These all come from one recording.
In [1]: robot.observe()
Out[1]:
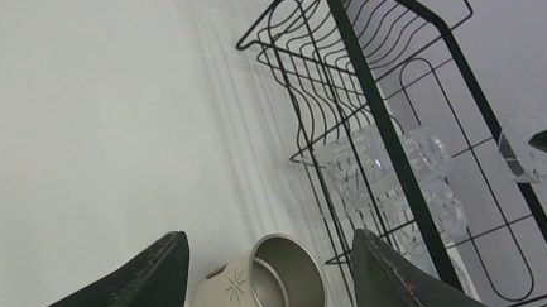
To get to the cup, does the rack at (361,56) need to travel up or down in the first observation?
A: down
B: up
A
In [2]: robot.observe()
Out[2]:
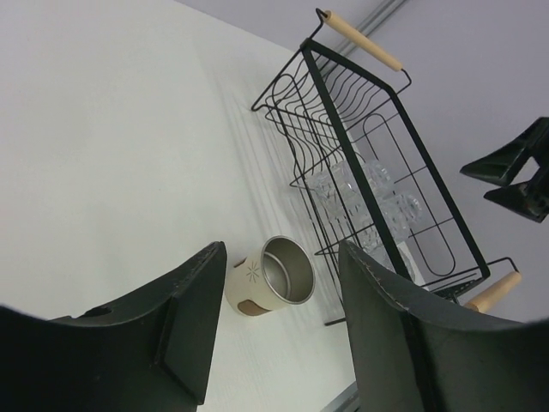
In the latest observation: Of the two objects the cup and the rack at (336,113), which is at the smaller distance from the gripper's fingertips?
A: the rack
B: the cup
B
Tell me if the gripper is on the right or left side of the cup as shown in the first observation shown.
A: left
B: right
B
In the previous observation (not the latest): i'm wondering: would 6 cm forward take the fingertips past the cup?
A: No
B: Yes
A
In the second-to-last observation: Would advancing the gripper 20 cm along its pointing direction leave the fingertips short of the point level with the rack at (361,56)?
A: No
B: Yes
B
